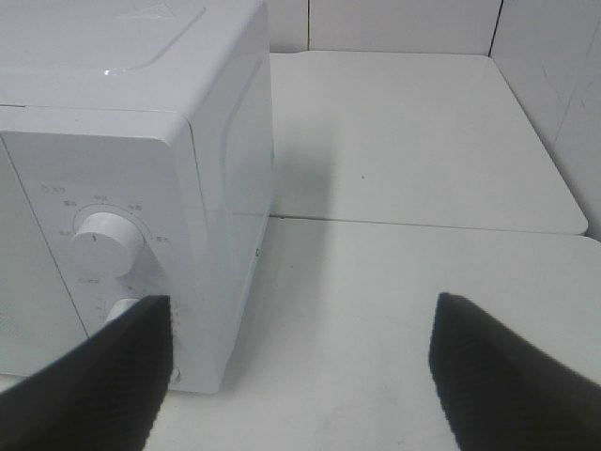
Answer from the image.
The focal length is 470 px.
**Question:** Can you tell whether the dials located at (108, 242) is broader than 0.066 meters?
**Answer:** No.

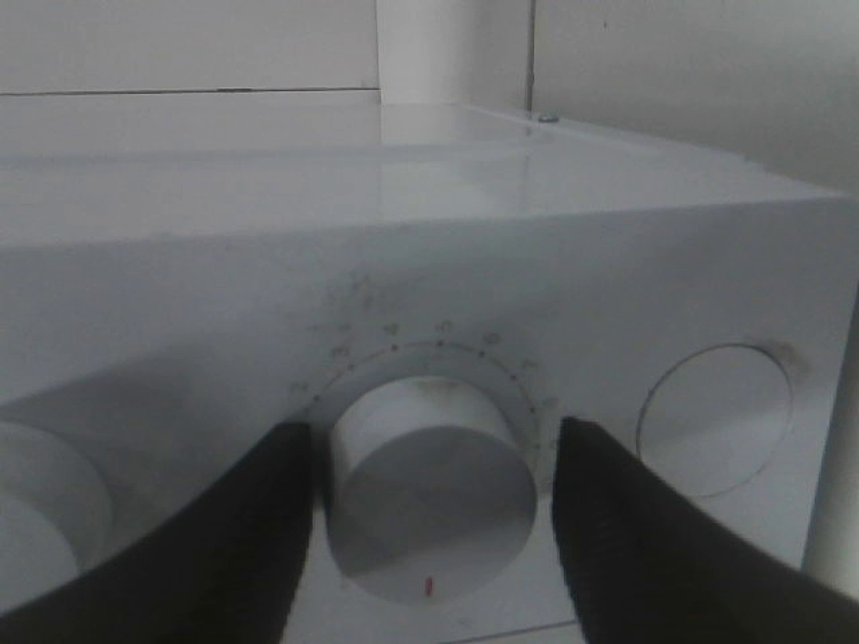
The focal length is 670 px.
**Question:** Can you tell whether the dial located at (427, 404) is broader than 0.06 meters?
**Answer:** No.

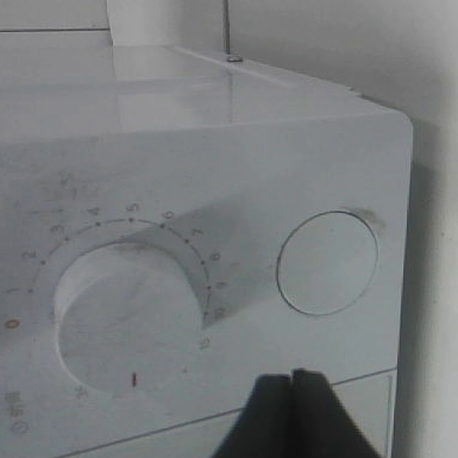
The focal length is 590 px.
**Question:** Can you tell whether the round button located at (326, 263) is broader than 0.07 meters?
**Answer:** No.

